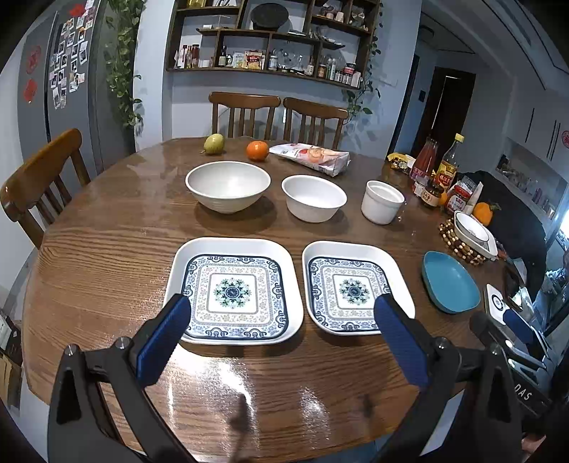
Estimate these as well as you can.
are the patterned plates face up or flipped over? they're lying face up on the table, with their patterns showing.
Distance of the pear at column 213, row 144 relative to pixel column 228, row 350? 518 millimeters.
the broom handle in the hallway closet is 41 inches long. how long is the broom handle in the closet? 41 inches
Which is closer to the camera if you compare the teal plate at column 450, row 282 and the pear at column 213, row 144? The teal plate.
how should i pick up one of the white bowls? grip it gently by the rim and keep it level so it doesn't slip or chip.
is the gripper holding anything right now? no, its fingers are open and there's nothing between them.
